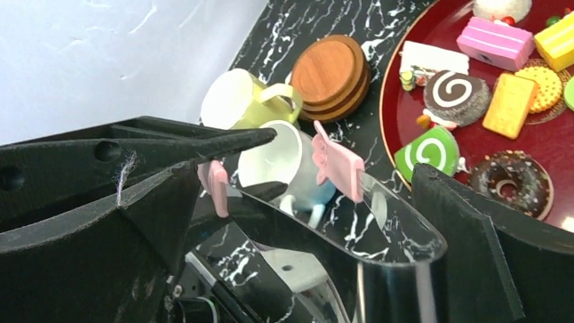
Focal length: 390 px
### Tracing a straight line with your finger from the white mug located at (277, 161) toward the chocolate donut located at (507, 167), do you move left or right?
Right

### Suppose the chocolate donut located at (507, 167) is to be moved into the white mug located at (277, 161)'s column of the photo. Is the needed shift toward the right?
No

